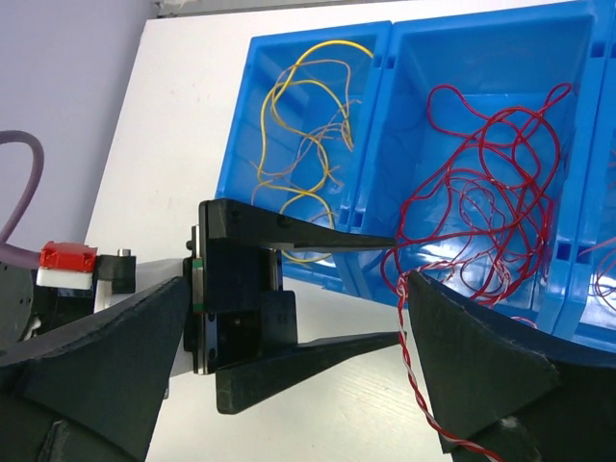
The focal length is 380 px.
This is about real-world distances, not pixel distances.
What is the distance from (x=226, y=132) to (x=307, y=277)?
0.878 ft

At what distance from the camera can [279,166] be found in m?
0.441

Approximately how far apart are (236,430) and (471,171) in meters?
0.402

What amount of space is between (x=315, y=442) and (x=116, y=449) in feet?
1.209

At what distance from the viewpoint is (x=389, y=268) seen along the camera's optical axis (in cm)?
36.3

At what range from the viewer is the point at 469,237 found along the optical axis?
0.366 m

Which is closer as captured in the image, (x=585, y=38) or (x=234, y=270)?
(x=234, y=270)

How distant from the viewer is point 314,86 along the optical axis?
0.428m

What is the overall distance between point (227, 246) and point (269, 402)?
0.300 m

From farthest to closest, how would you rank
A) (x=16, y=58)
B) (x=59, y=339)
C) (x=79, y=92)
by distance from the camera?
(x=79, y=92) → (x=16, y=58) → (x=59, y=339)

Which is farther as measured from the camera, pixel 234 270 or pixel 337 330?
pixel 337 330

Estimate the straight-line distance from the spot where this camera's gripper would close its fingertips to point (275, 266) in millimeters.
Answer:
127

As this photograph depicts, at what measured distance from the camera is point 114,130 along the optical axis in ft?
2.218

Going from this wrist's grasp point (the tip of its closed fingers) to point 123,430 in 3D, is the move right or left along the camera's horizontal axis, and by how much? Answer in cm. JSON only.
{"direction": "left", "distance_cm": 4.3}

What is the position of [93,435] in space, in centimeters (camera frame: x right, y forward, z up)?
(-4.9, 8.5, -4.5)

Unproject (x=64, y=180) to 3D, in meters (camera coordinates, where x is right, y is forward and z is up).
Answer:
(-0.408, 0.624, 0.088)

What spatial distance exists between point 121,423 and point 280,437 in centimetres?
38.6

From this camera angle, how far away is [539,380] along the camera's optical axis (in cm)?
6.4

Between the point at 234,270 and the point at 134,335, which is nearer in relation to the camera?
the point at 134,335

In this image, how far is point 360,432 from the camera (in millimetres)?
393

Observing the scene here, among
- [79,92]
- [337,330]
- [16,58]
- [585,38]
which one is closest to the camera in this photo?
[585,38]

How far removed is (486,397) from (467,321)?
0.058ft

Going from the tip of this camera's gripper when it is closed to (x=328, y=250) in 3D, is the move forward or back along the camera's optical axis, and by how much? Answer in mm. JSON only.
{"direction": "forward", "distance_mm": 103}

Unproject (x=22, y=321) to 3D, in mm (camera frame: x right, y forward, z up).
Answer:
(-143, 186, -44)

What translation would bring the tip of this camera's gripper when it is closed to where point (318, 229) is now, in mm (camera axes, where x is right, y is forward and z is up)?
(10, 87, 22)

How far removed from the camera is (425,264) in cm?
38.1

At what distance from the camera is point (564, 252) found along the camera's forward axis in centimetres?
24.0
